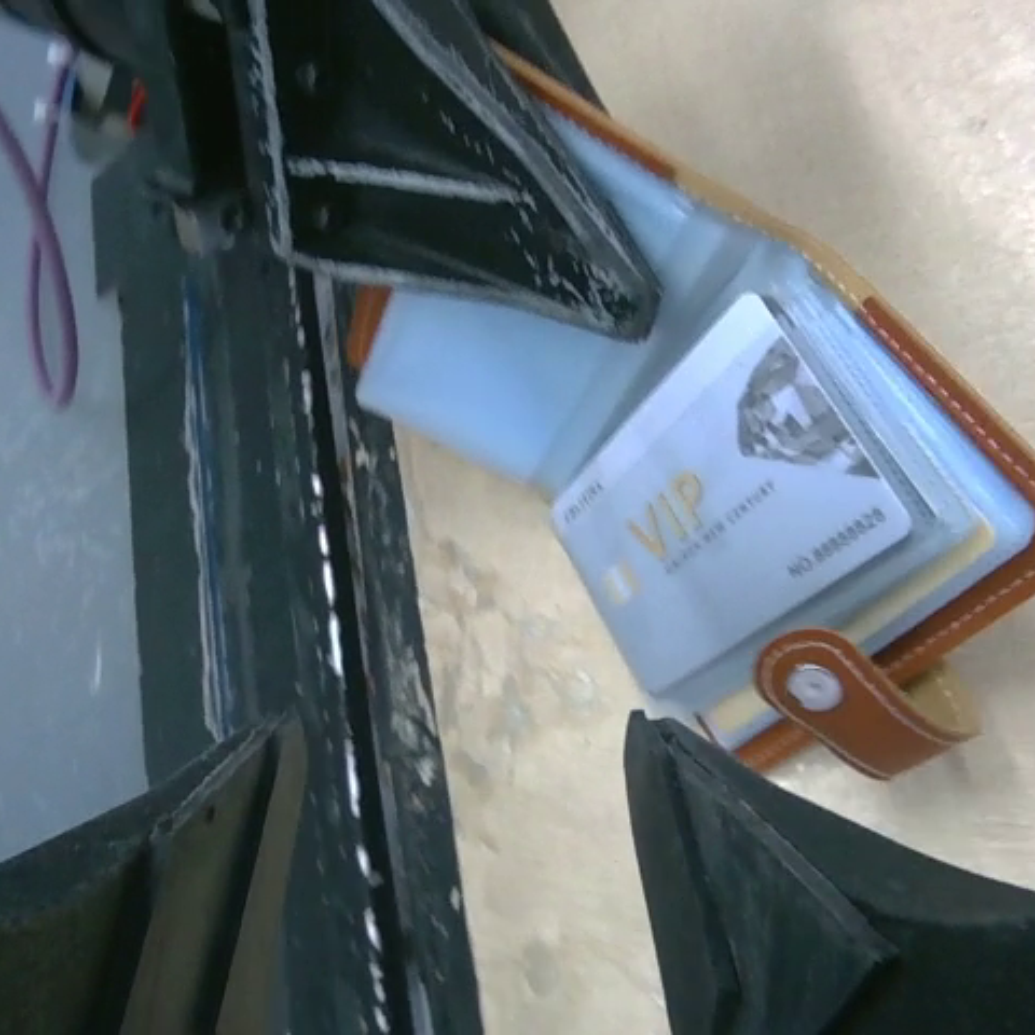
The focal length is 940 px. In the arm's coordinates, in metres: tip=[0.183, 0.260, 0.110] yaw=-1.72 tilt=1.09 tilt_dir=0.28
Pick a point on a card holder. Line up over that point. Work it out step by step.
Card holder: at (880, 706)
Spot straight below the gripper: (672, 681)
Error right in the image ≈ 0.048 m
Error up in the image ≈ -0.002 m
Image right, in the arm's axes = (cos(yaw), sin(yaw)) = (cos(-1.72), sin(-1.72)) = (-0.149, -0.989)
Image up, in the arm's axes = (-sin(yaw), cos(yaw)) = (0.989, -0.149)
Move = error right × image right + error up × image up = 0.048 × (-0.149, -0.989) + (-0.002) × (0.989, -0.149) = (-0.009, -0.047) m
Goal = tip + move = (0.183, 0.260) + (-0.009, -0.047) = (0.174, 0.213) m
Length of the move = √((-0.009)² + (-0.047)²) = 0.048 m
Lined up before the move (within 0.02 m)? 0.048 ≥ 0.02, so no
